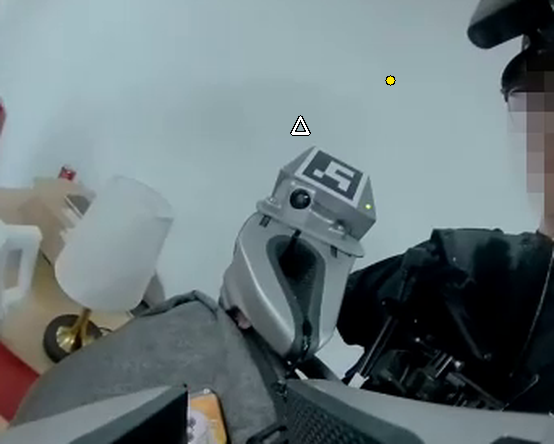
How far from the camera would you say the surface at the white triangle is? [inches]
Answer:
approx. 25.5 inches
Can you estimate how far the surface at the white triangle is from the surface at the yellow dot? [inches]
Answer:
approx. 10.9 inches
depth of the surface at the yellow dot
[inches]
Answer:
approx. 24.3 inches
